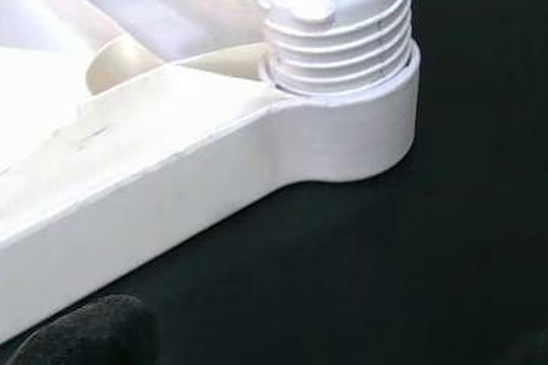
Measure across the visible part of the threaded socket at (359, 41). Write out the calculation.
Physical size ≈ 4.8 cm
Endpoints: (265, 70), (411, 26)
Apparent size = √((411 − 265)² + (70 − 26)²) = 152 px
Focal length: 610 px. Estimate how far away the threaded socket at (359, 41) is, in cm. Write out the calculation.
Distance = focal length × physical size ÷ apparent size = 610 × 4.8 ÷ 152 = 19.3 cm
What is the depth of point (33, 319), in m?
0.181
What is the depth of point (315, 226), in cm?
20.4
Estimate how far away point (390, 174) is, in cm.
21.6
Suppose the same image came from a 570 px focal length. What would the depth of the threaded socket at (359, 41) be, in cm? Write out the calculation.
Distance = focal length × physical size ÷ apparent size = 570 × 4.8 ÷ 152 = 18.0 cm
